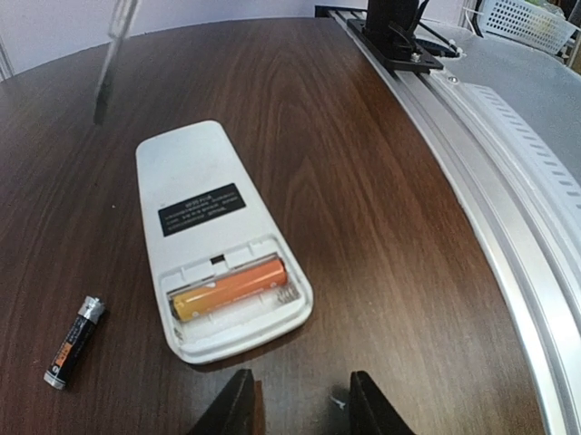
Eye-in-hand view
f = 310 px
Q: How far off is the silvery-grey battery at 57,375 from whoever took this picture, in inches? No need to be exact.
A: 3 inches.
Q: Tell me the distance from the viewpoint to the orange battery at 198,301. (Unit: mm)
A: 101 millimeters.
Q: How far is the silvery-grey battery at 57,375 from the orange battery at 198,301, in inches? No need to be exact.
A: 3 inches.
